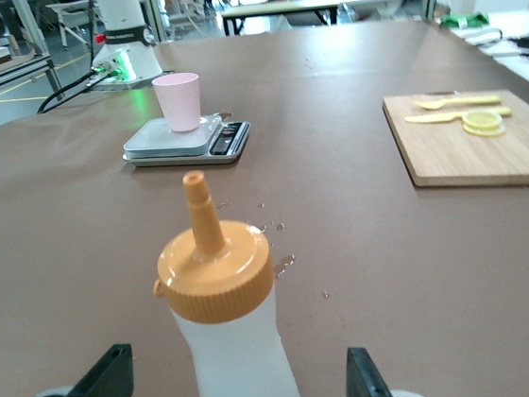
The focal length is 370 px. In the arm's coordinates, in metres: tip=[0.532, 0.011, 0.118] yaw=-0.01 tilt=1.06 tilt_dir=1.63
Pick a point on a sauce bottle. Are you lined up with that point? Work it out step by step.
Sauce bottle: pixel (234, 356)
Going straight down, the gripper lands: below the image
Error right in the image ≈ -0.006 m
Error up in the image ≈ 0.007 m
Image right, in the arm's axes = (cos(yaw), sin(yaw)) = (cos(-0.01), sin(-0.01)) = (1.000, -0.010)
Image up, in the arm's axes = (-sin(yaw), cos(yaw)) = (0.010, 1.000)
Move = error right * image right + error up * image up = -0.006 * (1.000, -0.010) + 0.007 * (0.010, 1.000) = (-0.006, 0.007) m
New position = tip + move = (0.532, 0.011) + (-0.006, 0.007) = (0.526, 0.018) m
Distance to move = sqrt((-0.006)^2 + 0.007^2) = 0.009 m
Lined up (within 0.02 m)? 0.009 < 0.02, so yes
